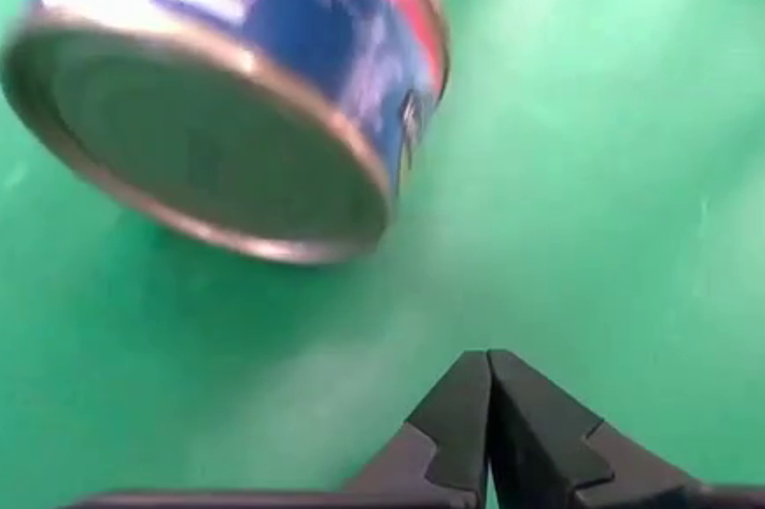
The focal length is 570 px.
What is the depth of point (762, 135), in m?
0.264
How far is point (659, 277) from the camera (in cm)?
20.4
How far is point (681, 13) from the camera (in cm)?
28.3
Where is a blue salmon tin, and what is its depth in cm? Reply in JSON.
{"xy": [228, 83], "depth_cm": 9.0}
